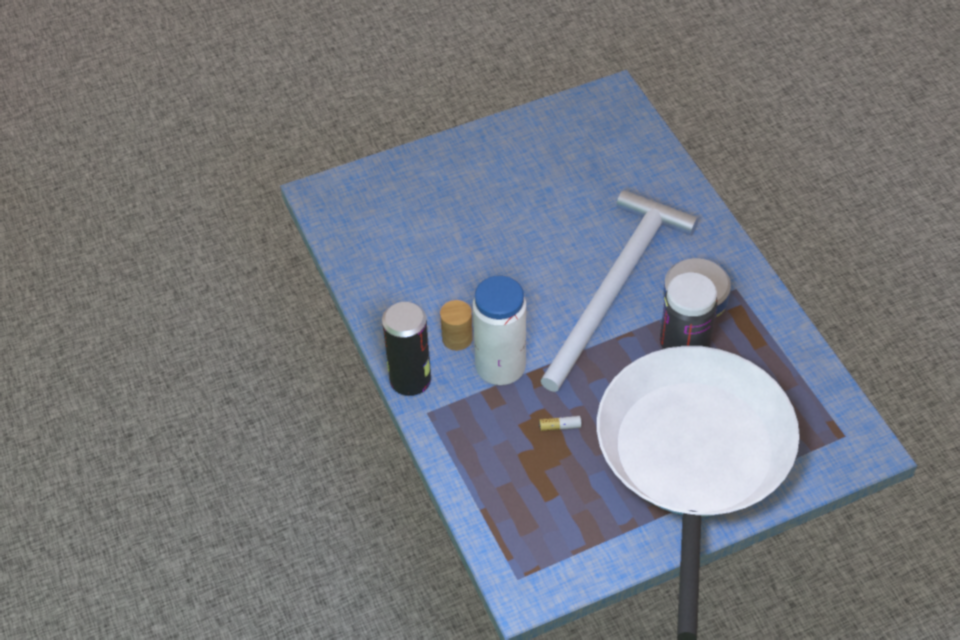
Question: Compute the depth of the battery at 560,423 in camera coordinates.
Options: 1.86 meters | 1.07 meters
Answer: 1.86 meters

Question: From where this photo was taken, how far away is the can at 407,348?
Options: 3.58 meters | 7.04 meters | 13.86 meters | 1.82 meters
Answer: 1.82 meters

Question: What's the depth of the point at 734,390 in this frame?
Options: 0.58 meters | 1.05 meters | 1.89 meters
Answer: 1.89 meters

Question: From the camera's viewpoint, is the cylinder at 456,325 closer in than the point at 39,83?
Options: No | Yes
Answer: Yes

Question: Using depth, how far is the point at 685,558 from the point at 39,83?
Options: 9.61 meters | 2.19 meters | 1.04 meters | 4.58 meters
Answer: 2.19 meters

